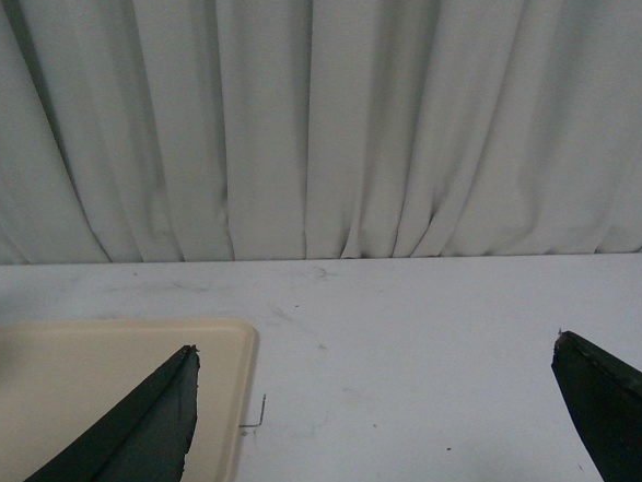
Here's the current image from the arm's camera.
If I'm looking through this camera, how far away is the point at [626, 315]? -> About 51.0 cm
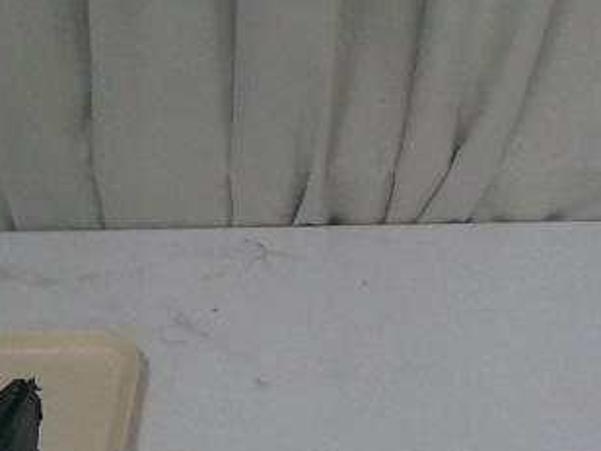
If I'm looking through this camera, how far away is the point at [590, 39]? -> About 53.4 cm
